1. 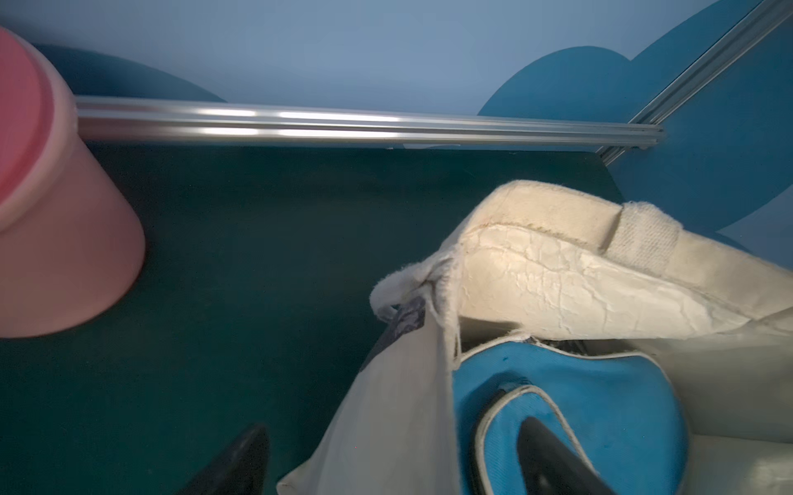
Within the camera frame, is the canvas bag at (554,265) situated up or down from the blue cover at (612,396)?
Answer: up
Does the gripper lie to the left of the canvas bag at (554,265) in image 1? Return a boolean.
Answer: True
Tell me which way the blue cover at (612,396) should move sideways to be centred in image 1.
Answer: left
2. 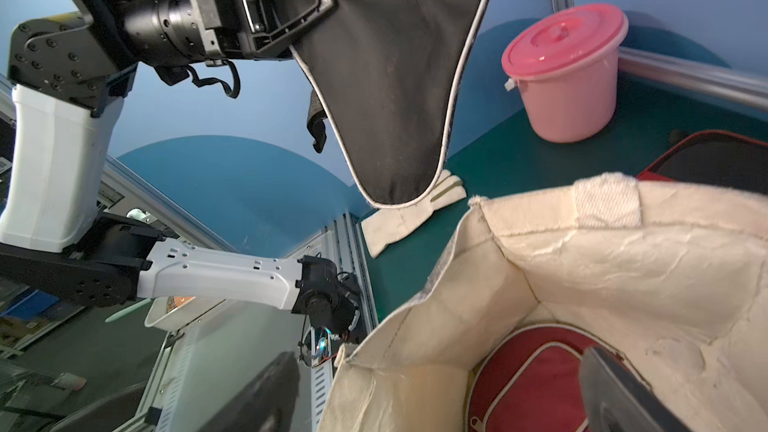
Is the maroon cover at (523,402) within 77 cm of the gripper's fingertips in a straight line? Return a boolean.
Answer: True
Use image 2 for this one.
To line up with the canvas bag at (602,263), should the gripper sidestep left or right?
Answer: right
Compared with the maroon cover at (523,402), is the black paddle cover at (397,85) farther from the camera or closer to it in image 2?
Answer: closer
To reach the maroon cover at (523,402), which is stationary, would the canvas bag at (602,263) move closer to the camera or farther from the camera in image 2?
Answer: farther
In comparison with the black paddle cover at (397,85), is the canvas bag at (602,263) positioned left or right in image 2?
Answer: right
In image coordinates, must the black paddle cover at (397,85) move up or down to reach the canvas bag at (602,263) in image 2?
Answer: down
